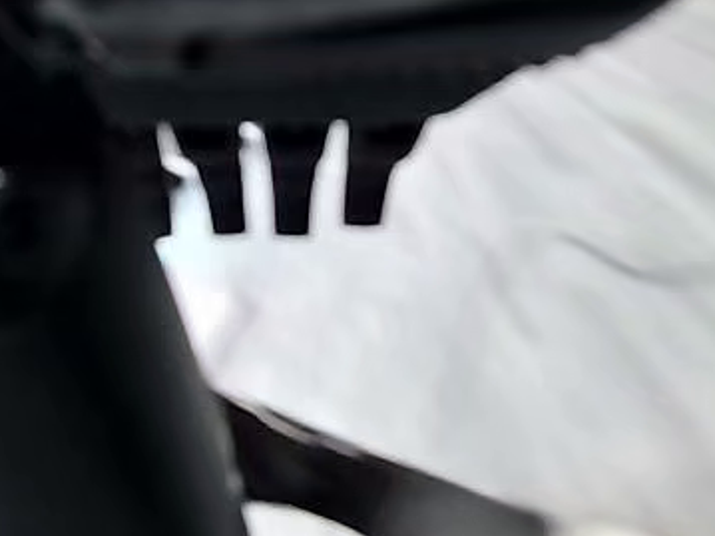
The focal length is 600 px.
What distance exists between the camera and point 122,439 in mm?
72

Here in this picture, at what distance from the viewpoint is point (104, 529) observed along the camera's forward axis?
75 mm

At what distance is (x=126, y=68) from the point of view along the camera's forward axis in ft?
0.187

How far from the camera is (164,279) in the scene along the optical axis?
0.243 ft

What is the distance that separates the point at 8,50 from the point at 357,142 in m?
0.079

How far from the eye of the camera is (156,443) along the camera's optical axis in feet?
0.249

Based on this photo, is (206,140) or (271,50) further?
(206,140)

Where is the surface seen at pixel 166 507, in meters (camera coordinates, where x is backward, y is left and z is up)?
(-0.081, 0.026, -0.033)

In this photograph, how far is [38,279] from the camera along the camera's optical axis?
0.057 metres

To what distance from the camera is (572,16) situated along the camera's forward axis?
0.058m

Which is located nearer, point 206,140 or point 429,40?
point 429,40

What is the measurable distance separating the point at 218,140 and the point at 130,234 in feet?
0.184

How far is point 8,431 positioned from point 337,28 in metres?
0.054

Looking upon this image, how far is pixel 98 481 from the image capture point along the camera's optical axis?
0.071 meters

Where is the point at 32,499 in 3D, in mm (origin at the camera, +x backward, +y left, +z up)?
(-69, 39, -27)

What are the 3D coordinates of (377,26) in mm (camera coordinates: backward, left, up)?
(-55, -2, 22)

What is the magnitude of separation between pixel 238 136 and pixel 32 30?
0.221ft

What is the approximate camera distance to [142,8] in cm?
4.9

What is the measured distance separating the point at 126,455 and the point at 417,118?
0.059 metres

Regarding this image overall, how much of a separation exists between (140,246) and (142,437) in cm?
2.5

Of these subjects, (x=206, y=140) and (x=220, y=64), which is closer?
(x=220, y=64)
